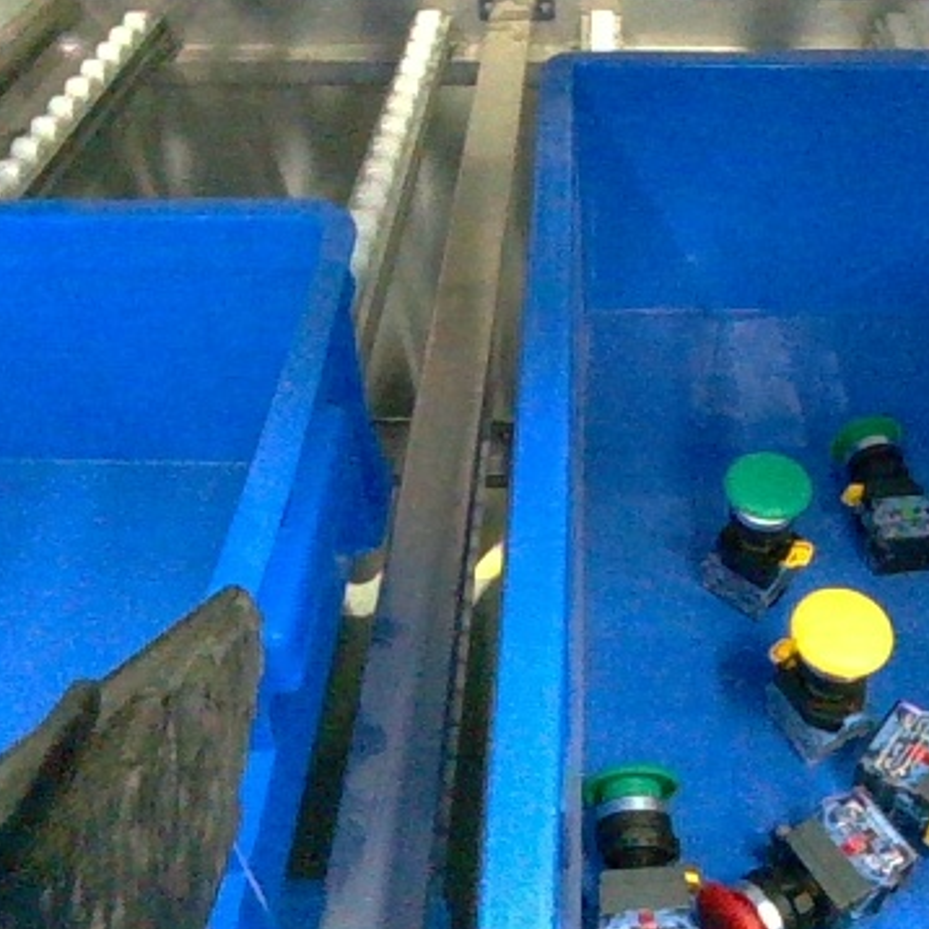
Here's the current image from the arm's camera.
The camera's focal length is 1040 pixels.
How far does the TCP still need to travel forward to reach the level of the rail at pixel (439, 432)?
Around 36.4 centimeters

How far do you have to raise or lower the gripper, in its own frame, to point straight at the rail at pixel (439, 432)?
Down: 20.6 centimeters

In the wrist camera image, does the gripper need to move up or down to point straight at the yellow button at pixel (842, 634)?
Down

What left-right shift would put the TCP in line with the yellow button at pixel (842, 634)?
Right: 9.3 centimeters

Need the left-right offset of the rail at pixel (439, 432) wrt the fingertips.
Left: 7.8 centimeters

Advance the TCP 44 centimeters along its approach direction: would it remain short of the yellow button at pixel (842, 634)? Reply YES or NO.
NO

